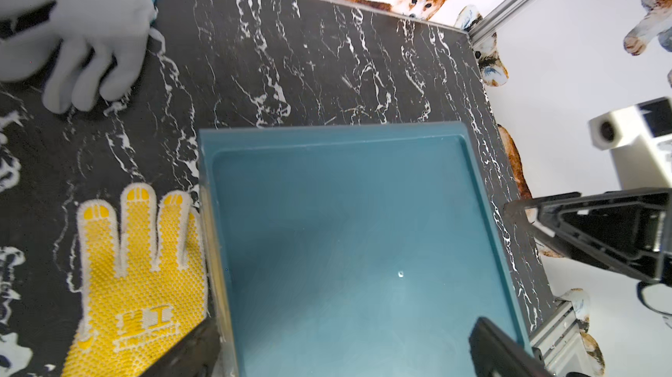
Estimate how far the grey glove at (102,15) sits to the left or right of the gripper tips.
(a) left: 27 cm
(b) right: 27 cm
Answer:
(a) left: 27 cm
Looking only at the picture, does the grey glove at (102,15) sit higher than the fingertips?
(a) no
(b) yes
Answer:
(b) yes
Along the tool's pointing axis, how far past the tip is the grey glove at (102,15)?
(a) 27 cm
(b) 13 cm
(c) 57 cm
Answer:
(a) 27 cm
